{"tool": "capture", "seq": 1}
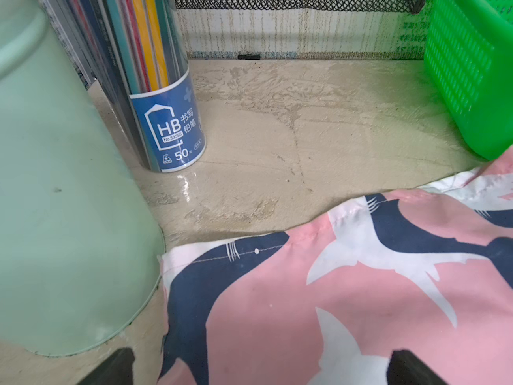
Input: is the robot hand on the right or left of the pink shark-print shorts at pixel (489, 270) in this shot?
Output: Left.
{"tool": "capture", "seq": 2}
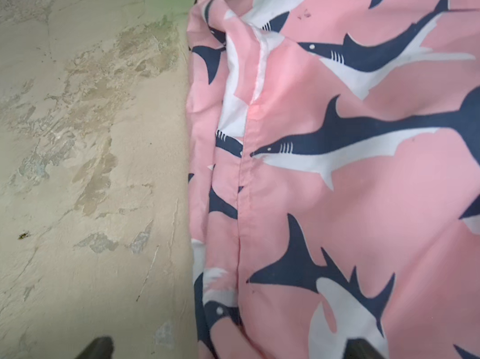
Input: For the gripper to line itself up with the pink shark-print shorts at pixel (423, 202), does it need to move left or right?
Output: Right.
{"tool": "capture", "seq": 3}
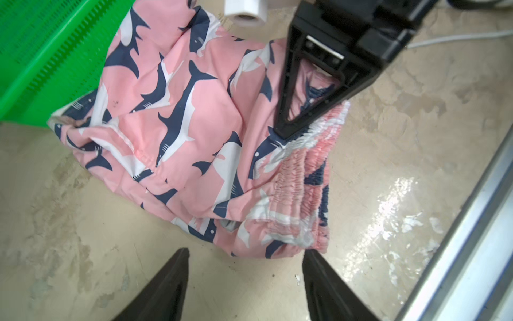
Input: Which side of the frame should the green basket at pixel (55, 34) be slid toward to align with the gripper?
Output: Right.
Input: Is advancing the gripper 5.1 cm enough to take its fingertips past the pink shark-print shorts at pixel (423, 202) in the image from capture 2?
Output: No.
